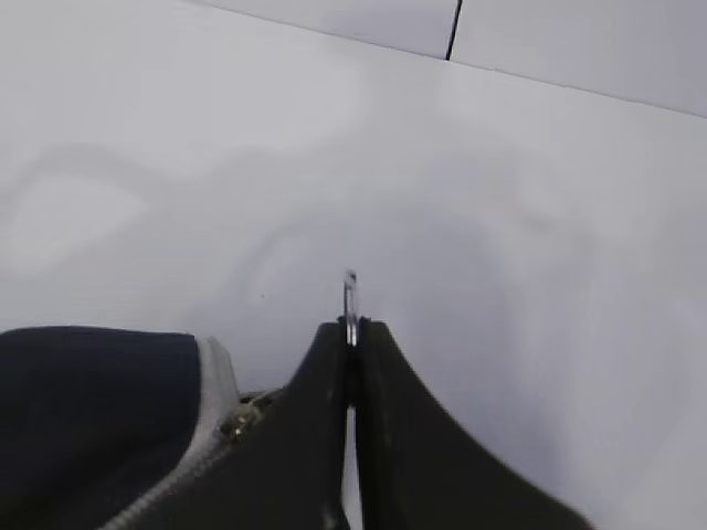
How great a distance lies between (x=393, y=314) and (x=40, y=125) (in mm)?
281

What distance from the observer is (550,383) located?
1.034ft

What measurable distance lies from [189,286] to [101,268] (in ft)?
0.188

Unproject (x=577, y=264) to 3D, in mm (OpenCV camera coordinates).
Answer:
(140, 12, 344)

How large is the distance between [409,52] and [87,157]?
0.243 metres

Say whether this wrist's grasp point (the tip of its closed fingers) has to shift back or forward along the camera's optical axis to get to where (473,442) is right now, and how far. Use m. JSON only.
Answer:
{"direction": "back", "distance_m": 0.046}

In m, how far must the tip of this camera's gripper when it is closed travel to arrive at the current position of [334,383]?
0.031

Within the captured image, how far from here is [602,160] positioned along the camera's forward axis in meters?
0.374

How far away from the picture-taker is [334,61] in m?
0.407

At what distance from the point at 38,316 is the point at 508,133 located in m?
0.328

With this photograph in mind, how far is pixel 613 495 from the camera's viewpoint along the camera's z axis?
0.291m

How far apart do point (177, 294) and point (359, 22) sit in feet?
0.767

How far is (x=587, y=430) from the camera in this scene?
12.00 inches

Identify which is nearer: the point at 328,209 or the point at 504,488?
the point at 504,488

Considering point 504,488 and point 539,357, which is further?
point 539,357

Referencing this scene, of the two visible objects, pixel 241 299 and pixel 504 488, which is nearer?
pixel 504 488

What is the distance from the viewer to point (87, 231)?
35.3 centimetres

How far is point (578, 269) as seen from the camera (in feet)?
1.123

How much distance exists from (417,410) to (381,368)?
1.4 centimetres

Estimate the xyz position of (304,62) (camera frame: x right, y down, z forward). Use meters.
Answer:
(-0.039, -0.137, 0.407)

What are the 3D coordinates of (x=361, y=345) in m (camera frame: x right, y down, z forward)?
(0.001, 0.019, 0.104)

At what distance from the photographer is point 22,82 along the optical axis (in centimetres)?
39.9

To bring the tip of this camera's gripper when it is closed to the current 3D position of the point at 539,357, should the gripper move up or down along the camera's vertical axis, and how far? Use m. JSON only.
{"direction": "down", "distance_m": 0.041}

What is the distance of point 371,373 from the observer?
0.093 m

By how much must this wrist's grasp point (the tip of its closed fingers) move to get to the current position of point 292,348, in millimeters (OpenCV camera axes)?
(-37, 37, 203)
